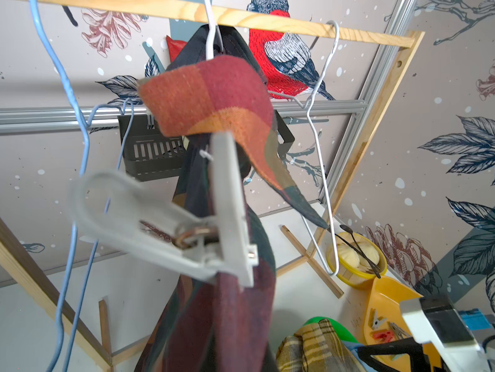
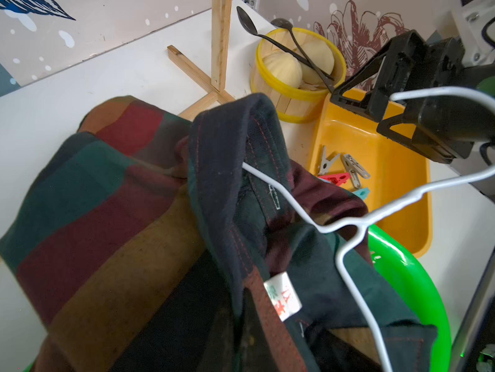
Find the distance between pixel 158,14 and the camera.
Roughly 0.453 m
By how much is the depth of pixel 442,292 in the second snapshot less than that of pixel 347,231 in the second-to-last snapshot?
0.447 m
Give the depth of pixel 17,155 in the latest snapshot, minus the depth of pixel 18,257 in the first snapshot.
0.091 m
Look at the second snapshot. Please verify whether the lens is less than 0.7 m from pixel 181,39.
Yes
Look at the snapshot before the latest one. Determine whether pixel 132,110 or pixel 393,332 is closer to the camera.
Pixel 132,110
